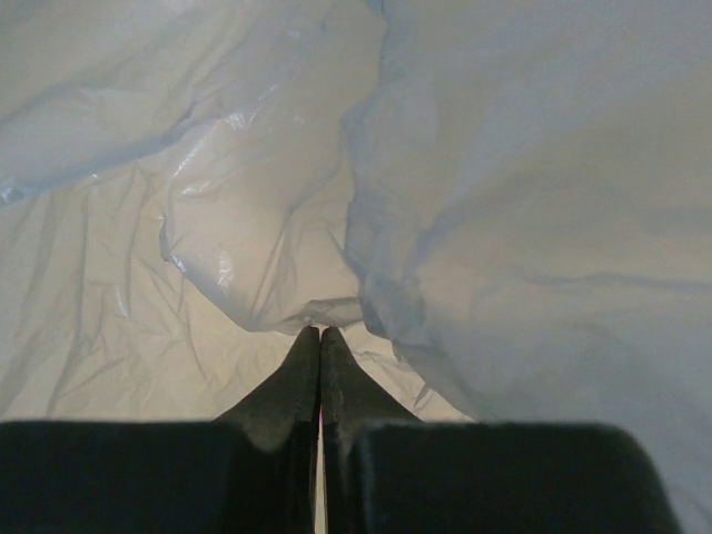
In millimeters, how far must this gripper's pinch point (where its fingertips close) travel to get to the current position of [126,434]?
117

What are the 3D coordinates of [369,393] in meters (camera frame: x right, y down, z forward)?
(0.002, 0.023, 0.089)

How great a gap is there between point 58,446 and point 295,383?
64mm

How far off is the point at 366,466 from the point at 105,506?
0.017 metres

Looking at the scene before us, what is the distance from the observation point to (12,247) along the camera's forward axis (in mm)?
221

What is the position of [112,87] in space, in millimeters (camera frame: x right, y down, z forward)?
(-104, -77, 199)

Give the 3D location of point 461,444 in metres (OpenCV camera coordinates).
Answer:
(0.007, 0.012, 0.033)

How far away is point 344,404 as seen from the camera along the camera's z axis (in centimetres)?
8.3

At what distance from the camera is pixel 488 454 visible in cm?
3.2

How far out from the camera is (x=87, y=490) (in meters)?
0.029

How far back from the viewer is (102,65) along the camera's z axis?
0.656ft

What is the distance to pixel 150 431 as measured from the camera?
0.106 ft

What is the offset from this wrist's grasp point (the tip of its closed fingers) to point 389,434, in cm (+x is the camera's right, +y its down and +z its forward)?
(1.3, -0.9, -11.6)

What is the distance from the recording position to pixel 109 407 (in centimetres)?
20.6

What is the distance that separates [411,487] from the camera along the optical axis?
0.030 meters

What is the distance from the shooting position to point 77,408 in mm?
205
